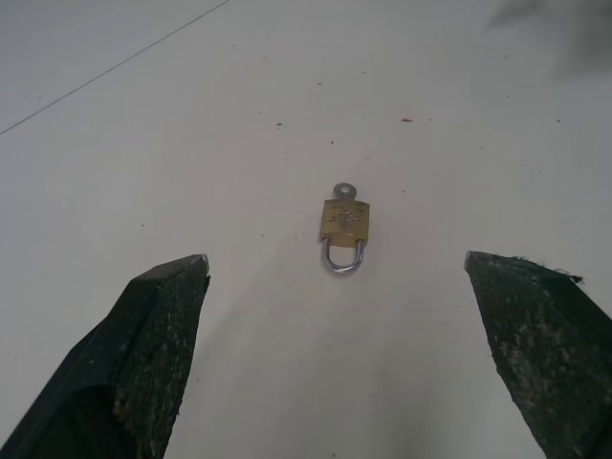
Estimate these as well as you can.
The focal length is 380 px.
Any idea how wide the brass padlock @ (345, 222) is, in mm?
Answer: 22 millimetres.
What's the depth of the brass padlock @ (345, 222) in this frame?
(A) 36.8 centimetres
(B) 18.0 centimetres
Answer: (B) 18.0 centimetres
